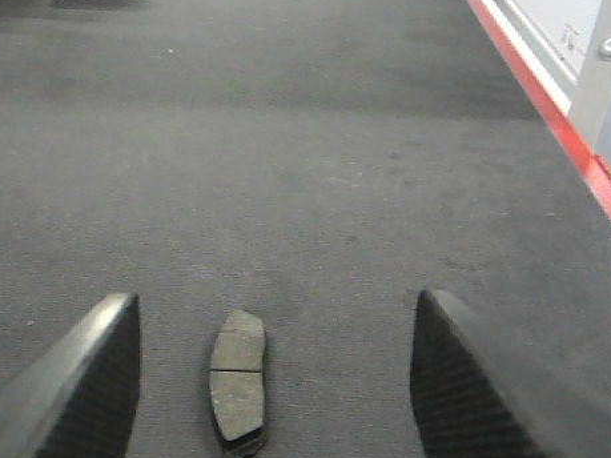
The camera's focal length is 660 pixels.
the surface at (368, 241) camera depth ... 54.9 cm
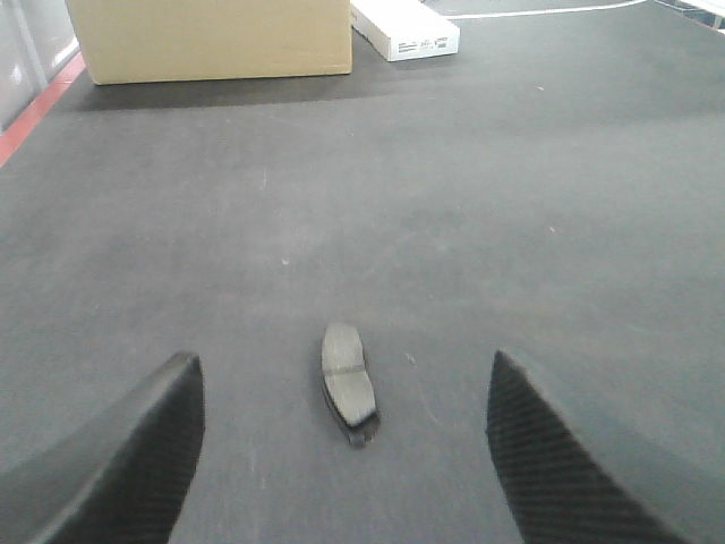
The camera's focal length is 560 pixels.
the surface at (43, 380) camera depth ... 43.1 cm
